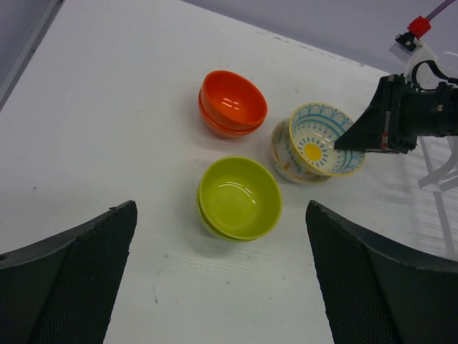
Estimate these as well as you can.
**How far apart sideways are the gripper tips and the lime green bowl at (239,193), and in what direction?**
That's 0.7 inches right.

**How far apart sideways are the gripper tips and the patterned bowl at (293,170), and in what direction?**
That's 4.0 inches right.

**How far does the hand have to reach forward to get level with the patterned bowl at (293,170)?**
Estimated 8.1 inches.

